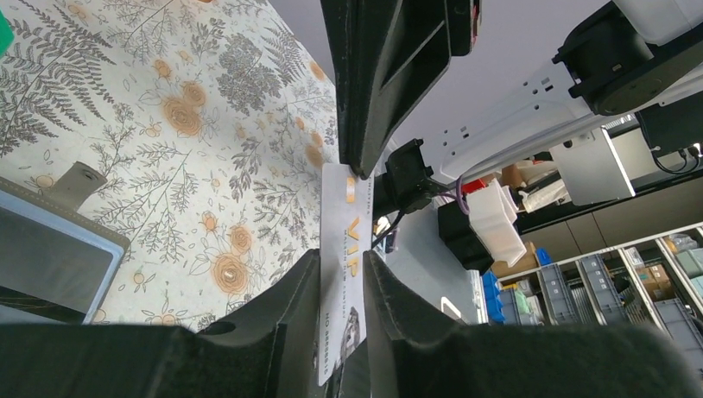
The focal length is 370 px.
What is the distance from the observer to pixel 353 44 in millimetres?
147

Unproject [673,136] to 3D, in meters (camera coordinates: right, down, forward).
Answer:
(0.680, -0.131, 0.786)

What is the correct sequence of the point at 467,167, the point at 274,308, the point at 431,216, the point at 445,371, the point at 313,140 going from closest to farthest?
the point at 445,371 → the point at 274,308 → the point at 467,167 → the point at 313,140 → the point at 431,216

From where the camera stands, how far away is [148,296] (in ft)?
0.936

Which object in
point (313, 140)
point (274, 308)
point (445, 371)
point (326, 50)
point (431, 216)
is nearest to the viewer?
point (445, 371)

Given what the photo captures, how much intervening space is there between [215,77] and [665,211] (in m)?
4.761

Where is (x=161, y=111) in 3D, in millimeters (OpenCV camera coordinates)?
(-190, -87, 367)

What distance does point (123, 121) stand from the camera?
328 mm

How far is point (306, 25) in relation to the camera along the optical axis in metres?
0.700

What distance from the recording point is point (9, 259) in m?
0.217

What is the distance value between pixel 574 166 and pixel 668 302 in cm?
301.6

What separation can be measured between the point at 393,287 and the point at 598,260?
14.515ft

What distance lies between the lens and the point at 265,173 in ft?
1.512

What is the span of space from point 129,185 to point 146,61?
148 mm

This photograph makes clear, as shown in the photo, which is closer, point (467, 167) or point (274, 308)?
point (274, 308)

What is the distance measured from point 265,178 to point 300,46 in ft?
1.133

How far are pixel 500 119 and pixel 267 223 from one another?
0.304 m

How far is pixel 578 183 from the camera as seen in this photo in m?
1.118

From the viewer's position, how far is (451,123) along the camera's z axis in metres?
0.832

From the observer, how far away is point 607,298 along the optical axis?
344.6 centimetres

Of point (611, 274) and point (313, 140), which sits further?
point (611, 274)

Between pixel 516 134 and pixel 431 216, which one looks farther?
pixel 431 216

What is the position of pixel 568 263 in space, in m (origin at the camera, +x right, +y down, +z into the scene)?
(2.302, 0.687, 3.921)
